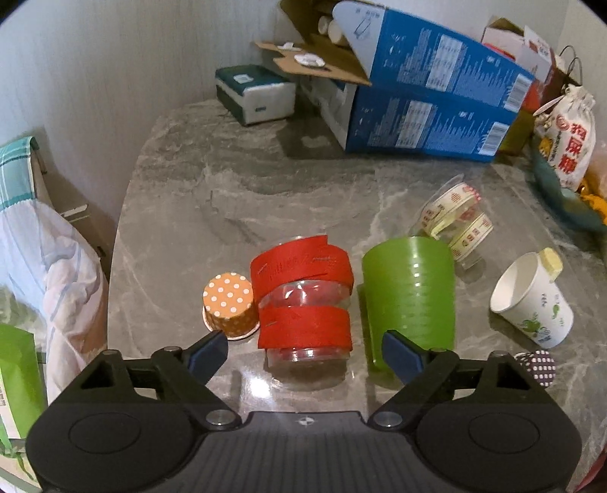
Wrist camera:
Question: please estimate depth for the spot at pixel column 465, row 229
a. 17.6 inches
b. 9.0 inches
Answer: b

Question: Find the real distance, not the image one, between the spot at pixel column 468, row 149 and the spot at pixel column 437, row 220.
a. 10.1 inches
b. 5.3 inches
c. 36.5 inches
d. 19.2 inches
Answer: a

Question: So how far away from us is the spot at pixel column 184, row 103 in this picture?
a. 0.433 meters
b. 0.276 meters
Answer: a

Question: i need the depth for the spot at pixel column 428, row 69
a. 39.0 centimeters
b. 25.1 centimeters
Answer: b

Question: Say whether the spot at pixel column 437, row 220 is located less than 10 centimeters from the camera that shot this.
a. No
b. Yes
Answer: a

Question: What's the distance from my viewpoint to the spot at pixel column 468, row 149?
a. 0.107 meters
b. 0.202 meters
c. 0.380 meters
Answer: c

